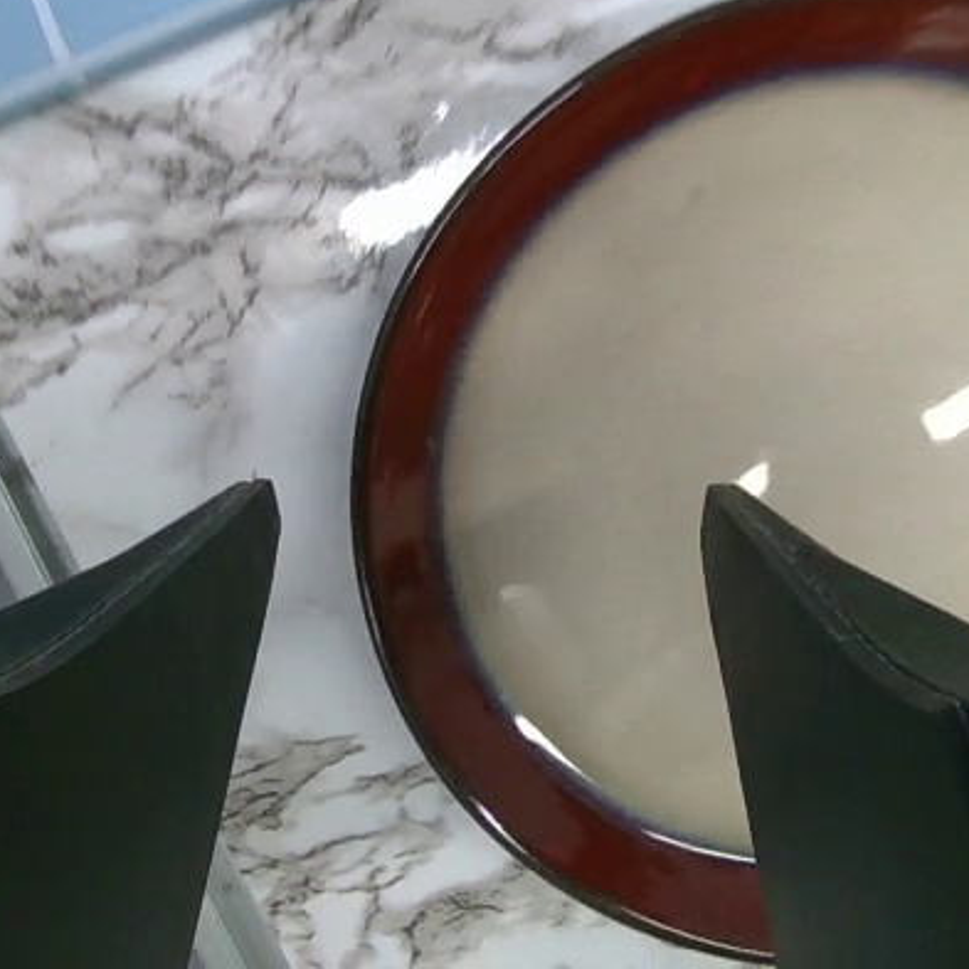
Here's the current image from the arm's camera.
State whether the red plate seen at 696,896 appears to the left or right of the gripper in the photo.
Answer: Right
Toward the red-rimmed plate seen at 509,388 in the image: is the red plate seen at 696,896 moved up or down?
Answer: Up
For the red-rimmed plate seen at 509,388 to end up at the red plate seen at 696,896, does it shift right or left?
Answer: Right
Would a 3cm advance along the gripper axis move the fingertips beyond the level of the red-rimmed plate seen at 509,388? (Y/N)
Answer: N
